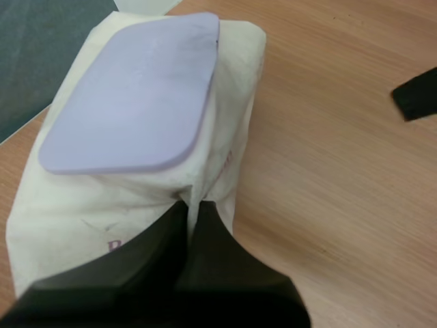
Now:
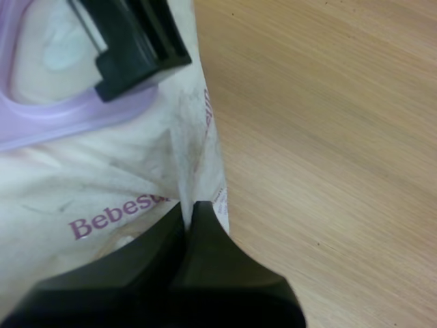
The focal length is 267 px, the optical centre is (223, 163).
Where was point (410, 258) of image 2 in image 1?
[414, 264]
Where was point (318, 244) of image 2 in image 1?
[324, 251]
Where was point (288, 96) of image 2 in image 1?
[297, 112]
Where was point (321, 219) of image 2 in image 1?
[328, 228]
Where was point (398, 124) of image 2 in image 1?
[405, 134]
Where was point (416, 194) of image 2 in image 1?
[421, 202]
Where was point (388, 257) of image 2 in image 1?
[392, 263]
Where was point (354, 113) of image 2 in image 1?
[360, 126]
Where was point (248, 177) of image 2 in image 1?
[259, 190]
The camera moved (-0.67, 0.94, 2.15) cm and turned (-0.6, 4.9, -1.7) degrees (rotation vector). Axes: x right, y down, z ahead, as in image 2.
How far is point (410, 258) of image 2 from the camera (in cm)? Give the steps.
In image 1: (414, 264)
Lens distortion: small
With the camera's turn undone = (414, 264) rotated by (0.6, -4.9, 1.7) degrees = (378, 260)
Shift in x = 378 - 410 = -32 px
Pixels from centre = 378 - 223 = 155 px
Depth = (focal length × move right - pixels from centre × move ahead) / shift = (267 × (-0.67) - 155 × 2.15) / (-32) = (-178.89 - 333.25) / (-32) = -512.14 / (-32) = 16.0 cm
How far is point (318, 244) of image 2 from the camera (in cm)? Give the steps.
In image 1: (324, 251)
Lens distortion: small
With the camera's turn undone = (324, 251) rotated by (0.6, -4.9, 1.7) degrees = (296, 248)
Shift in x = 296 - 318 = -22 px
Pixels from centre = 296 - 223 = 73 px
Depth = (focal length × move right - pixels from centre × move ahead) / shift = (267 × (-0.67) - 73 × 2.15) / (-22) = (-178.89 - 156.95) / (-22) = -335.84 / (-22) = 15.3 cm
